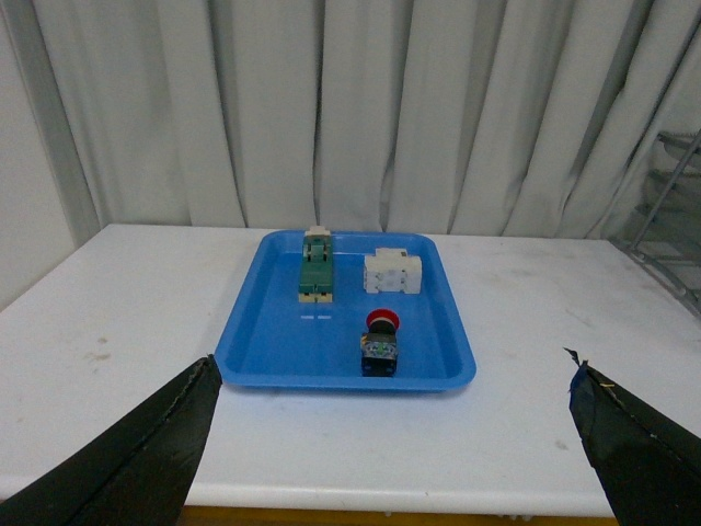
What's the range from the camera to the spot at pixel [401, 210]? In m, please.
0.724
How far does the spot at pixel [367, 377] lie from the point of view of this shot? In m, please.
0.418
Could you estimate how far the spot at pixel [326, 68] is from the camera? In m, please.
0.590
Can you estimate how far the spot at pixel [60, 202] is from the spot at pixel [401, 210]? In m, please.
0.521
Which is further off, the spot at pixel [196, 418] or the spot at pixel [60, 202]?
spot at pixel [60, 202]
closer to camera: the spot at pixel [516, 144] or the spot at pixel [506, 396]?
spot at pixel [506, 396]
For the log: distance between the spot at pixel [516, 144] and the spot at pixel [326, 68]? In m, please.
0.305
